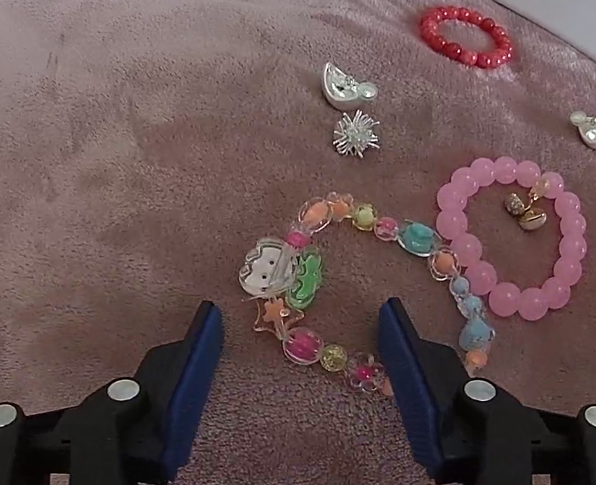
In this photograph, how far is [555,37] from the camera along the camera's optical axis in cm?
24.1

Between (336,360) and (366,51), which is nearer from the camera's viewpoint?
(336,360)

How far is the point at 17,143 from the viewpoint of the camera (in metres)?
0.150

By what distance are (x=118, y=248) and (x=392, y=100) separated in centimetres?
13.9

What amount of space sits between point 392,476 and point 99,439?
8.0 centimetres

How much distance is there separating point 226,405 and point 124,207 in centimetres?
7.7

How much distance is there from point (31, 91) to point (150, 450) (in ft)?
0.592

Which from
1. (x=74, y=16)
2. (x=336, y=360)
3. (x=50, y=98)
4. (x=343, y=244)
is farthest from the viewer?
(x=74, y=16)

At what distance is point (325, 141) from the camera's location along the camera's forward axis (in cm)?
16.7

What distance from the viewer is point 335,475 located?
10.4cm

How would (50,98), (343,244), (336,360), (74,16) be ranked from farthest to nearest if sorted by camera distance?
(74,16) → (50,98) → (343,244) → (336,360)

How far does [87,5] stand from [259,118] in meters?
0.156

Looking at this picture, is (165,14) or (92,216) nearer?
(92,216)

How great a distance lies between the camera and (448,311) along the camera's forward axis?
13.1 cm

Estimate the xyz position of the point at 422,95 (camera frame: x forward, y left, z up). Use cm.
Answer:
(18.8, -6.1, 7.0)

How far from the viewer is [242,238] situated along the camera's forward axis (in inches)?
5.47

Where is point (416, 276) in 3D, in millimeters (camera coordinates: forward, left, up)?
(137, -40, -12)

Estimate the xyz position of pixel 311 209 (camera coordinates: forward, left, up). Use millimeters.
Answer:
(143, -5, 11)

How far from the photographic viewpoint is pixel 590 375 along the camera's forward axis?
118 millimetres

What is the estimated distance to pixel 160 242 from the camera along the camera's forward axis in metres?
0.135

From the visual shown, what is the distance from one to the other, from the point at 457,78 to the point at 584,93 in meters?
0.092

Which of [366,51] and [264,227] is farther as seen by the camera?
[366,51]

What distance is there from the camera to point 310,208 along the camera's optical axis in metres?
0.142
